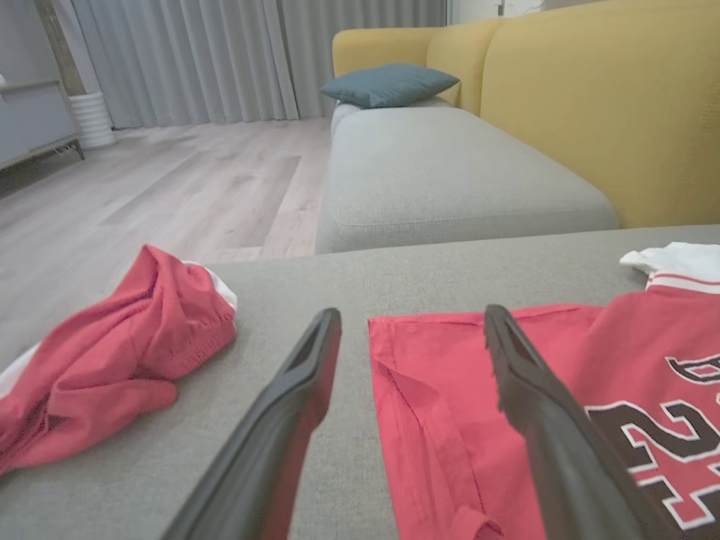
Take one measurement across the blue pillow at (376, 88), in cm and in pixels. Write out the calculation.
True size ≈ 55.0 cm
Opposite edges: (332, 97), (448, 74)
Size in the image = sqrt((448 - 332)^2 + (97 - 74)^2) = 118 px
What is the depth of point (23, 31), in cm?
221.6
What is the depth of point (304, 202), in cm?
164.0
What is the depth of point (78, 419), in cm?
21.4
